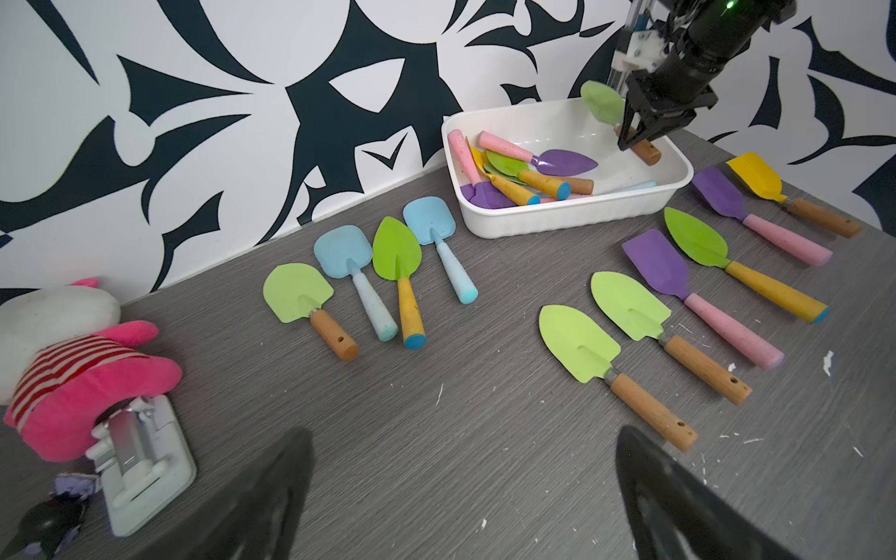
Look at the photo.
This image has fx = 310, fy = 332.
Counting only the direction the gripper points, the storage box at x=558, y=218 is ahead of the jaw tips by 36.6 centimetres.
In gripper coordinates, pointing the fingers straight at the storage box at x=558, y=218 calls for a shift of 14.5 centimetres to the right and 5.2 centimetres down.
